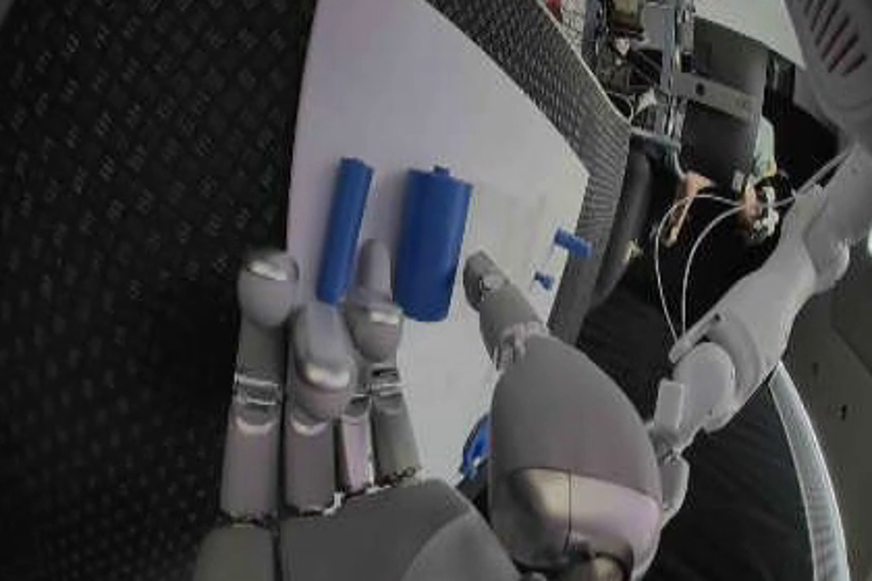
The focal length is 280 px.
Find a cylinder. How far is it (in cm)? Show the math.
Location: (434, 212)
Opposite edges: (402, 239), (459, 249)
Size in pixels = sqrt((459 - 402)^2 + (249 - 239)^2) = 58 px
Actual size ≈ 3.0 cm
Distance from the camera = focal length * actual size / size in pixels = 280 * 3.0 / 58 = 14.5 cm
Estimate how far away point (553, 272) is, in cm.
34.9
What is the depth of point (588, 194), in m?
0.375
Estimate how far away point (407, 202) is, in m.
0.138
